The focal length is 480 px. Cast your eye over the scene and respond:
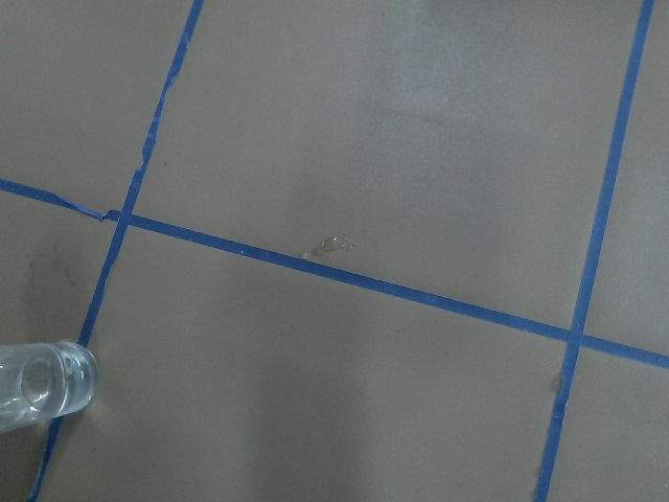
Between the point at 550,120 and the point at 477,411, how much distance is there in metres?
0.257

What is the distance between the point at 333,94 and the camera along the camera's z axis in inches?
17.25

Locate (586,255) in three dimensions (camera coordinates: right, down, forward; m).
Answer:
(0.211, 0.005, 0.405)

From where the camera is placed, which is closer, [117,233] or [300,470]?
[300,470]

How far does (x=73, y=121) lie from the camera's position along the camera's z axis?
451 mm

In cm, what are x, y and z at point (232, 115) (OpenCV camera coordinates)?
(-9.4, -12.2, 44.2)

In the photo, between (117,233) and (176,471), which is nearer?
(176,471)

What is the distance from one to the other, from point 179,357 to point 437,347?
8.65 inches

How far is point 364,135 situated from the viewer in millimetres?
431

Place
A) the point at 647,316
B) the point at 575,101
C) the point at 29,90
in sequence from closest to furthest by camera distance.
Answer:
the point at 647,316, the point at 575,101, the point at 29,90

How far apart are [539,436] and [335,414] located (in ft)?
0.544

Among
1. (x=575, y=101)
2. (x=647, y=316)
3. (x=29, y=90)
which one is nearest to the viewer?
(x=647, y=316)

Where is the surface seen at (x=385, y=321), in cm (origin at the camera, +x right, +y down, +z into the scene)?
(4.2, 6.1, 40.8)

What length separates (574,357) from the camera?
1.296 feet

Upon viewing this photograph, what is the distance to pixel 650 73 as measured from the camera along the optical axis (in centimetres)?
42.3

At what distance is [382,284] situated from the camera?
1.353 ft

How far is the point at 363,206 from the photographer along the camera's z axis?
0.423 metres

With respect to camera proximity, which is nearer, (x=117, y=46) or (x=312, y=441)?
(x=312, y=441)

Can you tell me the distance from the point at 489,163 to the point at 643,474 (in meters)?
0.278

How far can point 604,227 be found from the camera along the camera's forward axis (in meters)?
0.408

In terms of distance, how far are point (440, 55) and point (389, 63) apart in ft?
0.153

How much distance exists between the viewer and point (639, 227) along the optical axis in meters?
0.406

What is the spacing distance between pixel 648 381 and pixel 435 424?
175 mm
